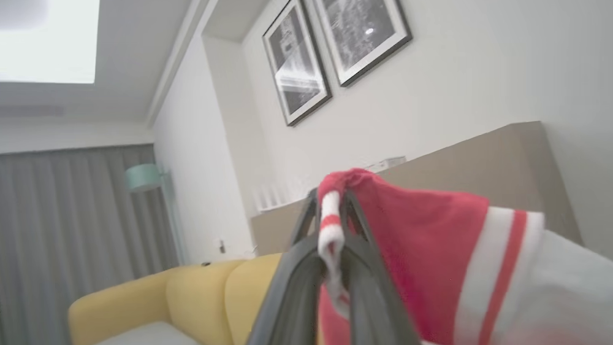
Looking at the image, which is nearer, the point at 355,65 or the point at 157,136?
the point at 355,65

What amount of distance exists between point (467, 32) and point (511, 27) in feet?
0.450

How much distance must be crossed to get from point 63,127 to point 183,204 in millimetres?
1457

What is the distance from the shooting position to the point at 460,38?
3.164 ft

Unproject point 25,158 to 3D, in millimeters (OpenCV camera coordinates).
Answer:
(-2582, -133, 2839)

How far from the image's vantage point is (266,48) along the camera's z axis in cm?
187.4

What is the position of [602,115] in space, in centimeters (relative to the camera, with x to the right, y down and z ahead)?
(76.2, -14.7, 68.9)

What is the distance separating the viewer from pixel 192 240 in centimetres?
276.3

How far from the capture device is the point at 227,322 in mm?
1444

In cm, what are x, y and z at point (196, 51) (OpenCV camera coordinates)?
(-75.6, -83.7, 211.1)

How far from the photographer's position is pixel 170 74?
8.389ft

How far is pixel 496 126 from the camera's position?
2.958ft

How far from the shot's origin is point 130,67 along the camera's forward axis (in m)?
2.496

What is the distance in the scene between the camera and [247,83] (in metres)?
2.109

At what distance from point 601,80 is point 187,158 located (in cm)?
257.4

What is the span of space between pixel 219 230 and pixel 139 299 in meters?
0.800

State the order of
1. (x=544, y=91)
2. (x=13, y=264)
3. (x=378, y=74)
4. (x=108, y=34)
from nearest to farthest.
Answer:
(x=544, y=91) → (x=378, y=74) → (x=108, y=34) → (x=13, y=264)

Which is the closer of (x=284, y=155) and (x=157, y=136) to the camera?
(x=284, y=155)

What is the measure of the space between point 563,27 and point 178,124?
2617 mm

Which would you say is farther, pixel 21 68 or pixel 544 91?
pixel 21 68

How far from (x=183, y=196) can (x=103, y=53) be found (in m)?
1.280

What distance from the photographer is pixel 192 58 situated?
2185mm

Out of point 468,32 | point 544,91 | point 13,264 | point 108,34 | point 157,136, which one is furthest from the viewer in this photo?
point 157,136
